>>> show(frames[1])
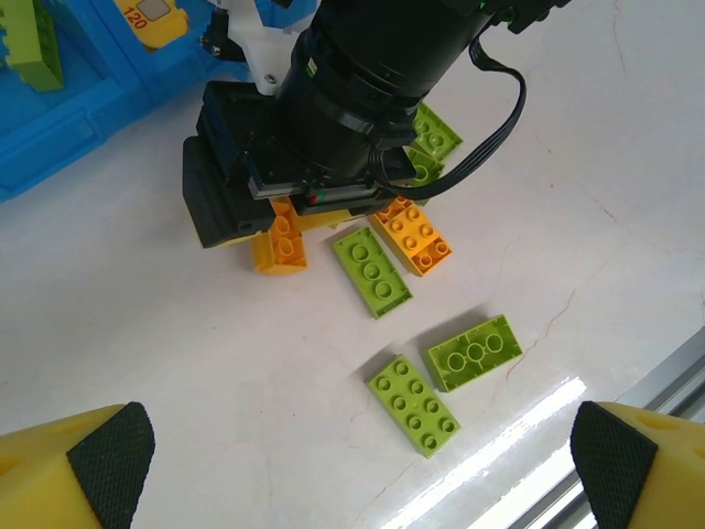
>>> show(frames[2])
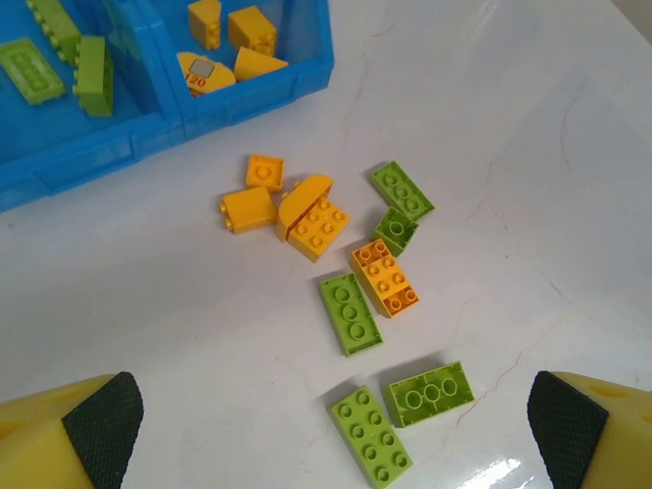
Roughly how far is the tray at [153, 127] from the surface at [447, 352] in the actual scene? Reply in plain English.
I get 0.301 m.

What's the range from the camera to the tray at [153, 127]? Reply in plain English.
Somewhere near 0.306 m.

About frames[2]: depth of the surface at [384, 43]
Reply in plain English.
The surface at [384, 43] sits about 0.482 m away.

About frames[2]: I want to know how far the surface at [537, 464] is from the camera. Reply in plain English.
The camera is 0.319 m from the surface at [537, 464].

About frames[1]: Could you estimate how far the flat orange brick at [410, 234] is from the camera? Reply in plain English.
I'd say 0.319 m.

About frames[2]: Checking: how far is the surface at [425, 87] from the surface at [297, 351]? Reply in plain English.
Best guess: 0.338 m.

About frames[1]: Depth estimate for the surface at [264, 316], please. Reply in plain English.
Looks like 0.309 m.

